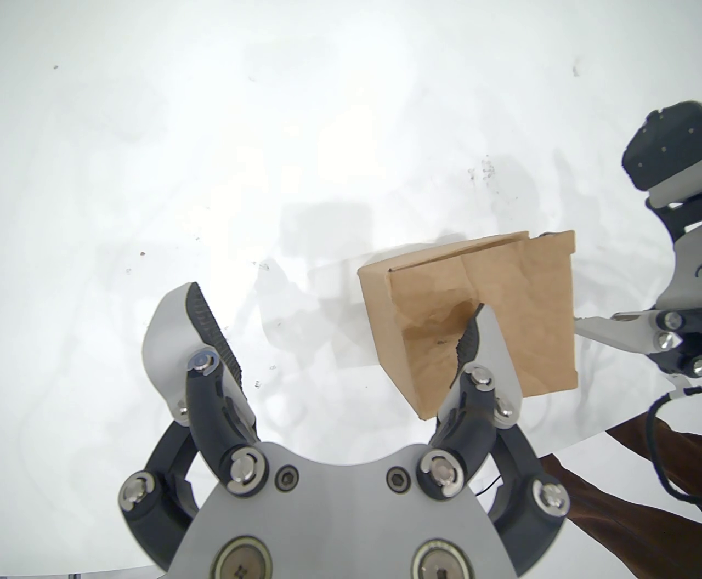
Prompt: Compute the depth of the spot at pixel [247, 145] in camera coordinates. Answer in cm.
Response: 18.2 centimeters.

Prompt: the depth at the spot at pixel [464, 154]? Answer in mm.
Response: 206 millimeters.

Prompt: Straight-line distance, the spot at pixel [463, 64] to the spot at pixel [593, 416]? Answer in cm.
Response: 36.3 centimeters.

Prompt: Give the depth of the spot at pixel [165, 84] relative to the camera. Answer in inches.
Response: 6.6 inches.

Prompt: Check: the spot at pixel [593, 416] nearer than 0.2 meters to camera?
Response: No.

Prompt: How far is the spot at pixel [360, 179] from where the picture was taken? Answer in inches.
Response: 7.7 inches.

